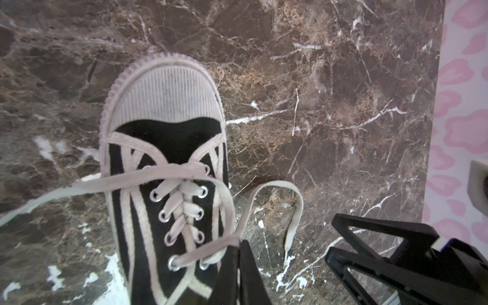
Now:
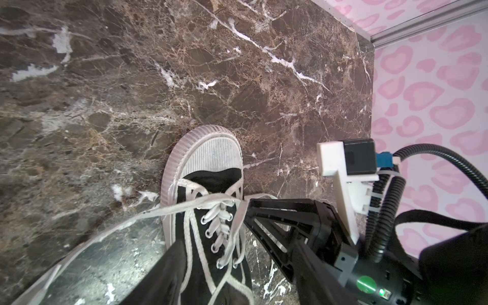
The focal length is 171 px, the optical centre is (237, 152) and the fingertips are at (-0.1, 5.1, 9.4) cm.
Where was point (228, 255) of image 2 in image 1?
[193, 249]
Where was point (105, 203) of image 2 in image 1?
[28, 162]
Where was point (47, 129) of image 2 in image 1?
out of view
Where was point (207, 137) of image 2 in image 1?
[150, 66]
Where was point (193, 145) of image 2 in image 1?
[128, 78]
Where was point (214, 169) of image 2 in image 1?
[169, 119]
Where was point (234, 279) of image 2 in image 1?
[203, 286]
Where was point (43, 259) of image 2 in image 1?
out of view
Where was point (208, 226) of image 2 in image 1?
[163, 205]
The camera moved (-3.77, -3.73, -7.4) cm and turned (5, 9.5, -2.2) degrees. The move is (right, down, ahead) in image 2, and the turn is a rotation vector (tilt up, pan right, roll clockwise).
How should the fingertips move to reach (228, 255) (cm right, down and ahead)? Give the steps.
Match in image 1: (193, 249)
Lens distortion: small
With the camera's turn undone = (193, 249) rotated by (-5, -9.5, 2.2) degrees = (153, 274)
Shift in x = 153 − 228 = -75 px
Pixels from centre = 153 − 237 = -84 px
Depth = (focal length × move right − pixels from centre × move ahead) ÷ shift = (171 × (-3.77) − (-84) × (-7.4)) ÷ (-75) = (-644.67 − 621.6) ÷ (-75) = -1266.27 ÷ (-75) = 16.9 cm
Right of the camera ≈ -0.9 cm
Down from the camera ≈ 9.5 cm
Offset = (right, down, depth) − fingertips = (-0.9, 9.5, 16.9) − (-0.1, 5.1, 9.4) = (-0.8, 4.4, 7.5) cm
Would the fingertips close on that exact spot? no
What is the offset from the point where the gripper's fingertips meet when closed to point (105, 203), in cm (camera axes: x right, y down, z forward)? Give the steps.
Match in image 1: (28, 162)
Lens distortion: small
With the camera's turn undone = (28, 162) rotated by (-5, -9.5, 2.2) degrees = (-65, 171)
Shift in x = -65 − 105 = -170 px
Pixels from centre = -65 − 237 = -302 px
Depth = (focal length × move right − pixels from centre × move ahead) ÷ shift = (171 × (-3.77) − (-302) × (-7.4)) ÷ (-170) = (-644.67 − 2234.8) ÷ (-170) = -2879.47 ÷ (-170) = 16.9 cm
Right of the camera ≈ -13.0 cm
Down from the camera ≈ 4.7 cm
Offset = (right, down, depth) − fingertips = (-13.0, 4.7, 16.9) − (-0.1, 5.1, 9.4) = (-12.9, -0.4, 7.5) cm
Would the fingertips close on that exact spot? no
